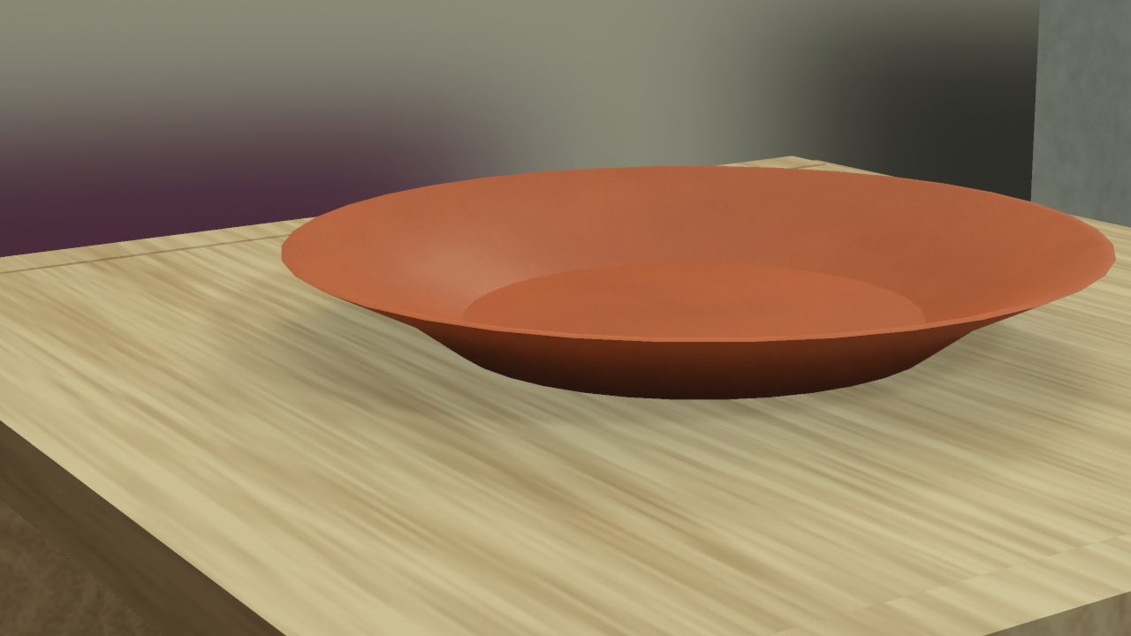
From where this photo was taken, how far away is the spot at (1124, 613)? In cm, please.
Answer: 30.8
i need the depth for the plate at (697, 274)
In cm, please.
Answer: 49.7
For this image, determine the depth of the spot at (557, 220). In cm, please.
Answer: 51.8
distance camera the spot at (416, 363)
In cm, please.
Answer: 43.7
